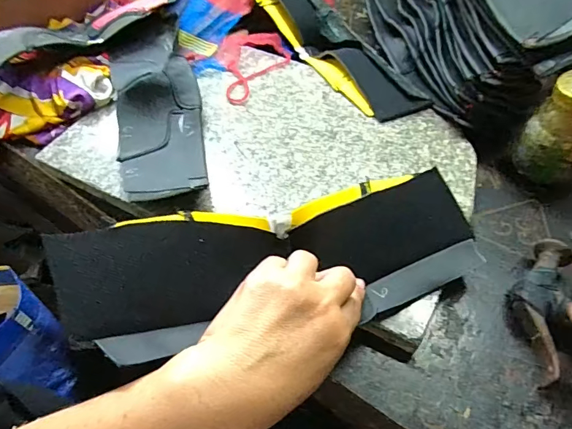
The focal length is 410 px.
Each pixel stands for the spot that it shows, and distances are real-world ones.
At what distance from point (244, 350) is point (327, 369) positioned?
0.06 metres

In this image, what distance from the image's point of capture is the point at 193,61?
1.665ft

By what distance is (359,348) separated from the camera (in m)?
0.33

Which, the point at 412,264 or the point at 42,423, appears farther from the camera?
the point at 412,264

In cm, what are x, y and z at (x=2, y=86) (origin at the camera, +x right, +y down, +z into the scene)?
(-32.4, -14.4, 47.8)

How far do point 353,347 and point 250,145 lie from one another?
22.4cm

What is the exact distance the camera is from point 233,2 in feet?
1.89

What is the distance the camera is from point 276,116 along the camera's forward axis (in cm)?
46.3

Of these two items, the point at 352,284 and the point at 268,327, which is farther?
the point at 352,284

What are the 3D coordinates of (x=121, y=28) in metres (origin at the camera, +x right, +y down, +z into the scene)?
(-0.199, -0.222, 0.521)

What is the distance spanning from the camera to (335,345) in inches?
9.41

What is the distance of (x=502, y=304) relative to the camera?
347 mm

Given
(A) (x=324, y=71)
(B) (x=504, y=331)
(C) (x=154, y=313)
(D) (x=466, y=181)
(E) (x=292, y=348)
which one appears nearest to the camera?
(E) (x=292, y=348)

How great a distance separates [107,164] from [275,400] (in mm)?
302

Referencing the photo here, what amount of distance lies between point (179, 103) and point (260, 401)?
0.33 meters

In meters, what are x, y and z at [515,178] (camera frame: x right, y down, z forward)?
(0.233, -0.035, 0.440)

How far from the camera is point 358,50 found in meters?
0.52

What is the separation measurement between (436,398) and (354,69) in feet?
1.18

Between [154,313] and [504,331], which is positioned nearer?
[154,313]

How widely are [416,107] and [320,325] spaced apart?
0.32m

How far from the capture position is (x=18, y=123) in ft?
1.48

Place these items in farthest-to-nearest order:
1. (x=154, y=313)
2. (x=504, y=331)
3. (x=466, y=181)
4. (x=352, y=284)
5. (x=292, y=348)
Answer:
1. (x=466, y=181)
2. (x=504, y=331)
3. (x=352, y=284)
4. (x=154, y=313)
5. (x=292, y=348)

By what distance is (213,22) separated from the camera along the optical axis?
0.55m
